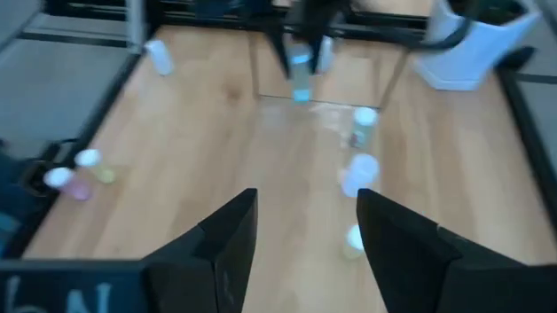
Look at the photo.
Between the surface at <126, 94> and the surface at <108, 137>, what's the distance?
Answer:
10.4 cm
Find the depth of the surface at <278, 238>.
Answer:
35.1 cm
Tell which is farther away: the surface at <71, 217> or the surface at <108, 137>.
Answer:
the surface at <108, 137>
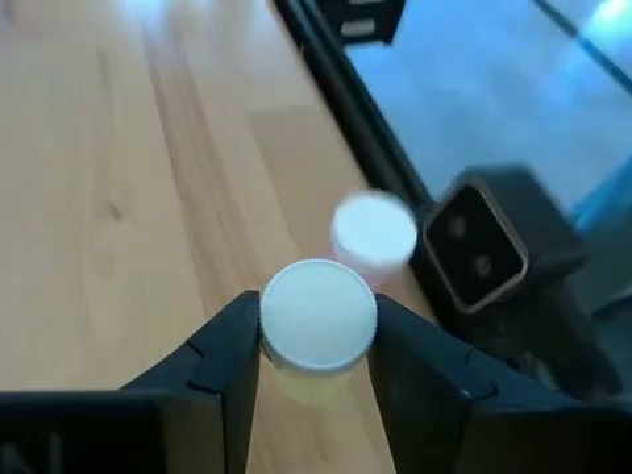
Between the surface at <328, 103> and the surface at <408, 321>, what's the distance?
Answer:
20.7 cm
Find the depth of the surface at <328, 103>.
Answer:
26.7 cm
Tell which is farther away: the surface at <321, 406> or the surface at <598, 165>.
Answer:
the surface at <598, 165>
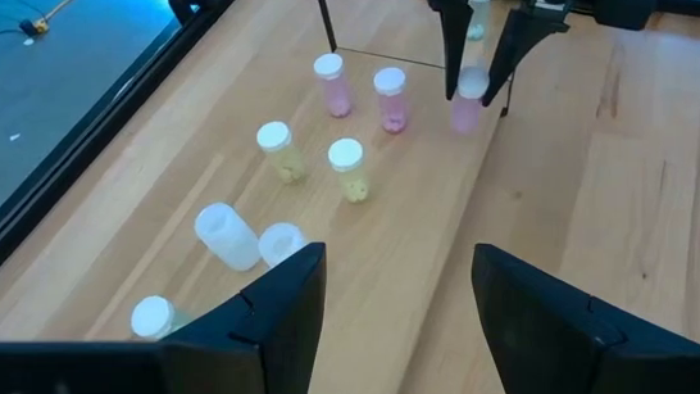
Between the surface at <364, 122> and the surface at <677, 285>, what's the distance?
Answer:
30.5 cm
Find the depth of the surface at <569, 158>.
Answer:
40.5 cm
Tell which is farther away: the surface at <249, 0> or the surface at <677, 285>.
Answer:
the surface at <249, 0>
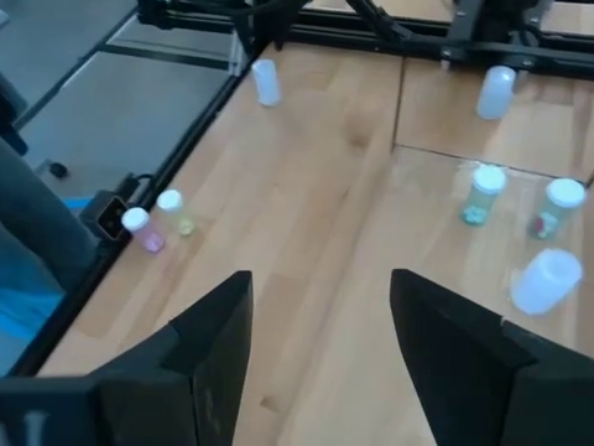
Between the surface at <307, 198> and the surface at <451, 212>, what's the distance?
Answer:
17.1 cm
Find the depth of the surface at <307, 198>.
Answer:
50.0 cm
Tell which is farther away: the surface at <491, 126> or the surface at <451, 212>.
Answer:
the surface at <491, 126>
